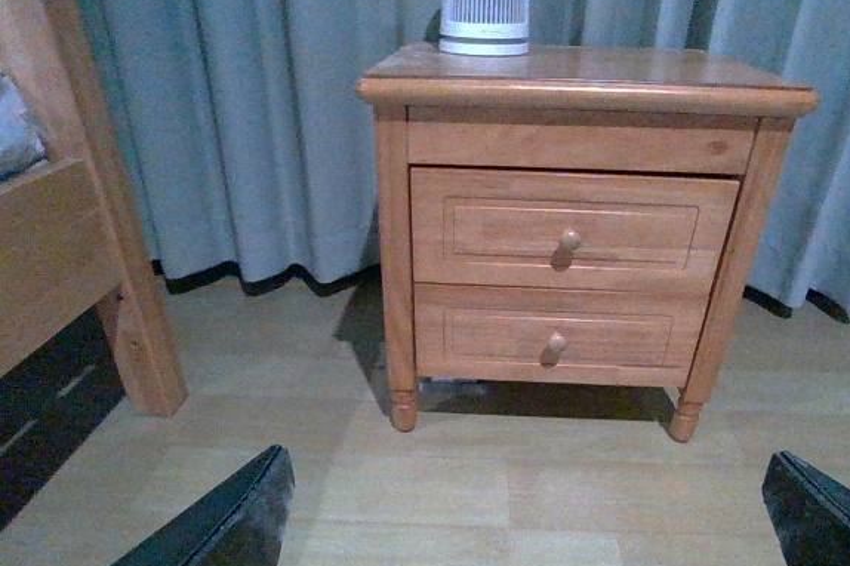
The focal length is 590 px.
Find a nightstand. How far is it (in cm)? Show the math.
Pixel: (573, 194)
Edge pixels: (380, 236), (753, 248)
Size in pixels = sqrt((753 - 380)^2 + (248 - 236)^2) = 373 px
Physical size ≈ 42.2 cm
Depth = focal length * physical size / size in pixels = 590 * 42.2 / 373 = 66.8 cm
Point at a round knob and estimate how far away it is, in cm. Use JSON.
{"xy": [570, 242], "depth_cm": 67.4}
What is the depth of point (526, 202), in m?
0.654
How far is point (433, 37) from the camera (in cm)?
88.0
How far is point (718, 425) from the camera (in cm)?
89.6
